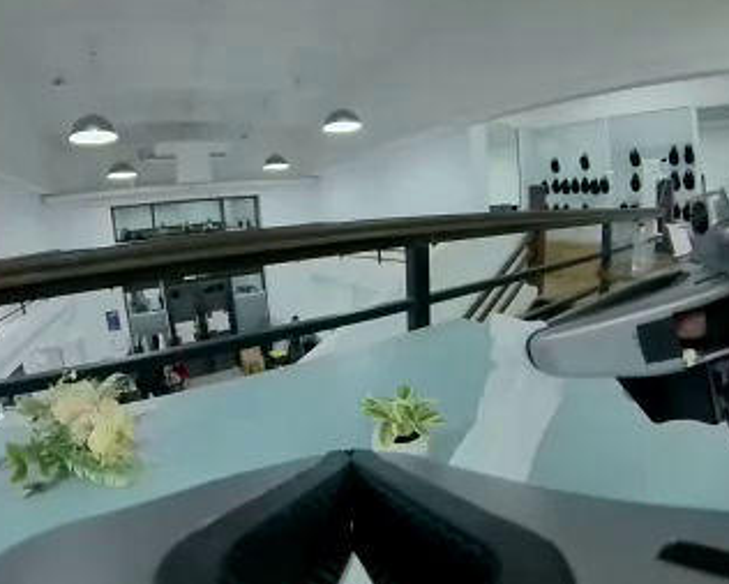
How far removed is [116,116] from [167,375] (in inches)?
195.74

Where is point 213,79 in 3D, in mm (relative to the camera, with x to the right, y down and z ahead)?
(-2073, -2947, 4070)

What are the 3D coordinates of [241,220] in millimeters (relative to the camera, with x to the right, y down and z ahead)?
(-2317, -1341, 6198)

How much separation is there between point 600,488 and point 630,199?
4.802 m

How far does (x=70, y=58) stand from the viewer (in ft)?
8.758

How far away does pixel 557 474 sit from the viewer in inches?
12.99

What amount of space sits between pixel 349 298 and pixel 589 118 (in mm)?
4821

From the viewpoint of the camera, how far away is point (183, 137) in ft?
17.365

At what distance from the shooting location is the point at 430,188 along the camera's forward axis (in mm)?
4937

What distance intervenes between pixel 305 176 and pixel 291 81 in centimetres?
218.4

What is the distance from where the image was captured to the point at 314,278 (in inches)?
261.25

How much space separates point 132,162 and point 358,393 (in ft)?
21.560

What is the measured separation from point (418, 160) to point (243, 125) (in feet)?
10.732

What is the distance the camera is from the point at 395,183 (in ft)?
17.768

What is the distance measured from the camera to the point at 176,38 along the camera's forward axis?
3.017 metres

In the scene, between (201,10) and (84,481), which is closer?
(84,481)

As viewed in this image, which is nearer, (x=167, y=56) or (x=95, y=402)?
(x=95, y=402)

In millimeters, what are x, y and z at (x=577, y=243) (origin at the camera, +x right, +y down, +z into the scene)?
(2539, -551, 3790)

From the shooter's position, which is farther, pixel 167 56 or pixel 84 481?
pixel 167 56

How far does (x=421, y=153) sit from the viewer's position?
5001 millimetres

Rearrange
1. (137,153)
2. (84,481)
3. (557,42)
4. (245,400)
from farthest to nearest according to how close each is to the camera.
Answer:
(137,153) > (557,42) > (245,400) > (84,481)

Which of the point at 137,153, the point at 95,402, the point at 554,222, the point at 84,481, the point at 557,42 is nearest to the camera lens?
the point at 84,481

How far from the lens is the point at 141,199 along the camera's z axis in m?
5.529
